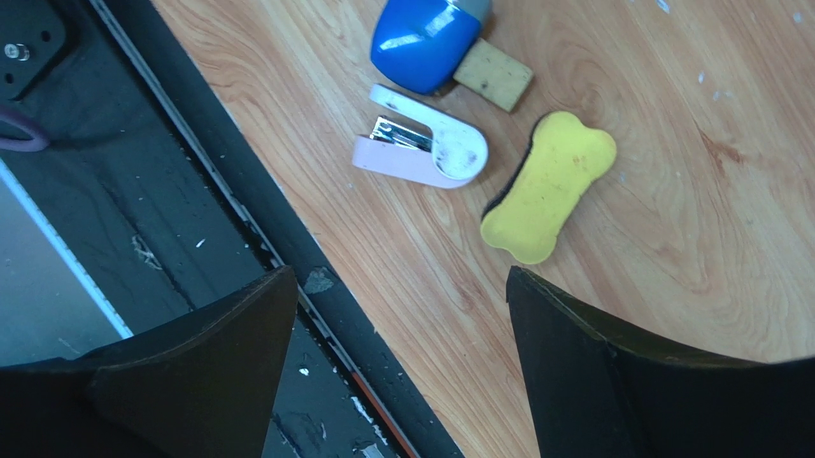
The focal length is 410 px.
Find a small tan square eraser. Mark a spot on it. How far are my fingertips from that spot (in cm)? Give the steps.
Where the fingertips would meet: at (400, 274), depth ≈ 14.9 cm
Small tan square eraser: at (491, 72), depth ≈ 19.3 cm
Ahead = object depth - fingertip depth = 19.3 - 14.9 = 4.4 cm
Right of the fingertips ≈ 4.3 cm
Down from the fingertips ≈ -9.0 cm
Total distance = √(ahead² + right² + down²) = √(4.4² + 4.3² + (-9.0)²) = 10.9 cm
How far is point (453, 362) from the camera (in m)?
0.25
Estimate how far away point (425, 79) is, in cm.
19.3
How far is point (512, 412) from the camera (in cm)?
24.5
